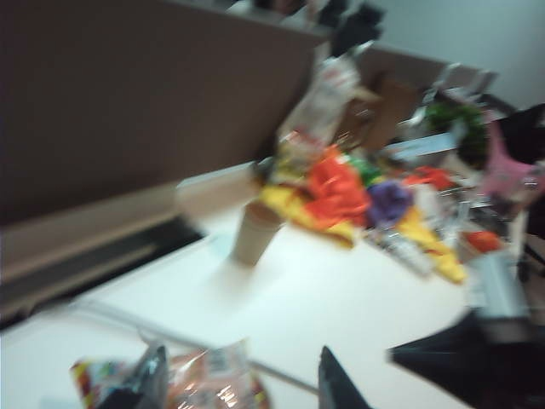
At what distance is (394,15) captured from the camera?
400.6 cm

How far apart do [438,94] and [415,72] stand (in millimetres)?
194

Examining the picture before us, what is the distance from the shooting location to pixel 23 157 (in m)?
0.469

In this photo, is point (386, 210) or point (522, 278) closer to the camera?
point (522, 278)

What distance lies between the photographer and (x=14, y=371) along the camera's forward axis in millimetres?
409

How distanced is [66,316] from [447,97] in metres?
1.633

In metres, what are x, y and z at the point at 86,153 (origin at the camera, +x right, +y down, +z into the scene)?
(-0.269, -0.072, 0.540)

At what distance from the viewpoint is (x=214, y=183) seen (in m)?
0.860

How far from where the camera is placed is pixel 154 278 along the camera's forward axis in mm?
583

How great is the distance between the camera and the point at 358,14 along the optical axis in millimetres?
4081

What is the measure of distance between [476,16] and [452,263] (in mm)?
3570

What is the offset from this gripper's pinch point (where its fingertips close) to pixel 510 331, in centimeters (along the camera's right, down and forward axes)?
(18.6, 5.9, 20.3)

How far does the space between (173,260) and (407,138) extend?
1.226 metres

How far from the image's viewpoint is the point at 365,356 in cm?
61.5

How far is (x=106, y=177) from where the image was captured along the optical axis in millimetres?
599

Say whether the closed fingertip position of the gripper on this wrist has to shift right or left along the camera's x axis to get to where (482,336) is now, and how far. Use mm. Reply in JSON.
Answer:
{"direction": "right", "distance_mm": 179}

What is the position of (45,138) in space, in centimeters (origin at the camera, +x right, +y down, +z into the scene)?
(-28.6, -8.2, 47.5)

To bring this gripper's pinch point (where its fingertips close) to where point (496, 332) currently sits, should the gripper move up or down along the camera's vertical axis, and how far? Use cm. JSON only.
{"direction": "down", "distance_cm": 6.2}

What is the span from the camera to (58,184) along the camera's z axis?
0.537 m

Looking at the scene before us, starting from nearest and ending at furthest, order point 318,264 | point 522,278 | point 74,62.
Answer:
point 522,278 < point 74,62 < point 318,264

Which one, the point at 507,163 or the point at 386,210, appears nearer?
the point at 386,210

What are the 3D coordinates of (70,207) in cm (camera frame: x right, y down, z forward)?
(-30.2, 0.3, 56.1)

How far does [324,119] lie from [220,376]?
66.9 cm

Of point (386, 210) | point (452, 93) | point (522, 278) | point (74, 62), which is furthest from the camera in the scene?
point (452, 93)

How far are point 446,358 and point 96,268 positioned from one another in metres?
0.465

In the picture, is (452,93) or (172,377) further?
(452,93)

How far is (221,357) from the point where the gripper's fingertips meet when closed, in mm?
320
